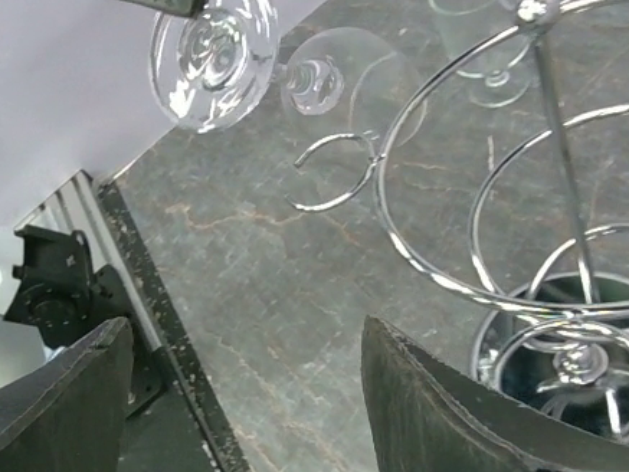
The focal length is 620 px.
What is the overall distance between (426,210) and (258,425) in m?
0.234

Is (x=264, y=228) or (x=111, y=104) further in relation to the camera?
(x=111, y=104)

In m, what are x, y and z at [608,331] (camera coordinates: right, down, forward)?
(0.178, 0.059, 0.397)

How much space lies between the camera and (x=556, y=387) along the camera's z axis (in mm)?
415

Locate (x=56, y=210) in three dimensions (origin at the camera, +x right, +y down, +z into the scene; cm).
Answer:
(-35.0, -3.5, 81.5)

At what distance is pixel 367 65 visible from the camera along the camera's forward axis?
70.0cm

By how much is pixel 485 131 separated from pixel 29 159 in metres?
0.575

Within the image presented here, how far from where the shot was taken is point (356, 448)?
0.463 metres

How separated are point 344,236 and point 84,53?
0.428 metres

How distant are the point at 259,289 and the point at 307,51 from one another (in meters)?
0.332

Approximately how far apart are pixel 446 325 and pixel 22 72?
585mm

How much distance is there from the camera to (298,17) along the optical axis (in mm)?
887

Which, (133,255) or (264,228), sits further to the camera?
(133,255)

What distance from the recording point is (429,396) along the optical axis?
0.096 m

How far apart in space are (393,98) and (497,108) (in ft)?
0.360

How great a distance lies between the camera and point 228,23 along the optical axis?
0.261m

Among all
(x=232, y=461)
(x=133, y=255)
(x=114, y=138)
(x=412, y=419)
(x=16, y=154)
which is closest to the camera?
(x=412, y=419)

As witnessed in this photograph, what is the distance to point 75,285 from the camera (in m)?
0.531

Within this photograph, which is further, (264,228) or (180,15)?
(264,228)

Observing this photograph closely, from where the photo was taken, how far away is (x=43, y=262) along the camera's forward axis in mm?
526

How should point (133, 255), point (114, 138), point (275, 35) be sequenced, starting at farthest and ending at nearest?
point (114, 138) → point (133, 255) → point (275, 35)

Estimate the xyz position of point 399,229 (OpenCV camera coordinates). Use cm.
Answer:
(7.3, -0.5, 56.0)

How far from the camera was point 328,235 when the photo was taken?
59.0cm
